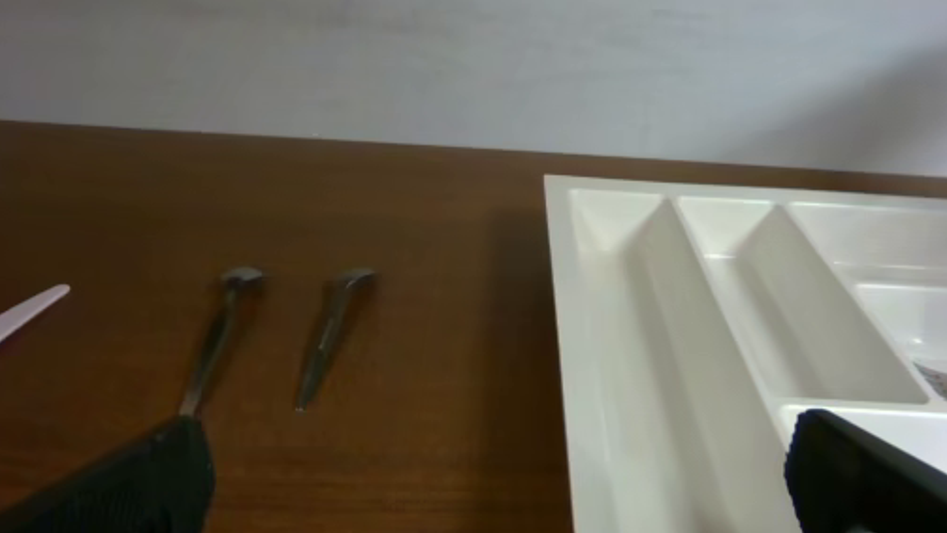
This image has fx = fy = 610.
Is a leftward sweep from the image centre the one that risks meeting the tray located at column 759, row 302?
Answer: no
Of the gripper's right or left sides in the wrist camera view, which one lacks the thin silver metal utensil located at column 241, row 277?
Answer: right
